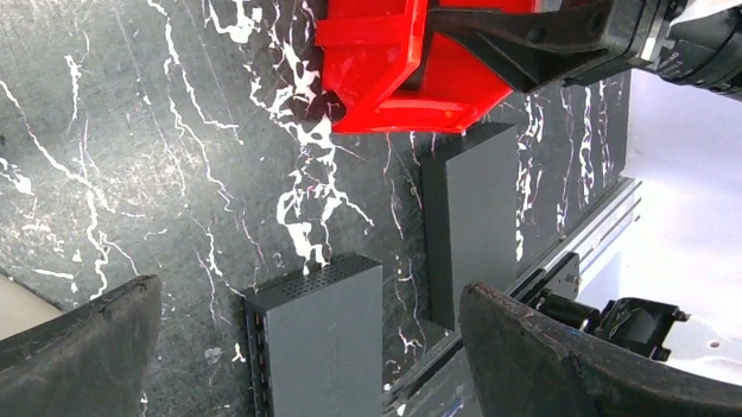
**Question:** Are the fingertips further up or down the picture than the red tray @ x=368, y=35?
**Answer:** Down

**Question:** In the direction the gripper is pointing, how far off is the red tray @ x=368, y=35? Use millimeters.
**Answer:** About 173 millimetres

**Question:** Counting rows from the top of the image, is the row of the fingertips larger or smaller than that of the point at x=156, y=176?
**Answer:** Larger

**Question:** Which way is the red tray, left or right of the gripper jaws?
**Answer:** Right

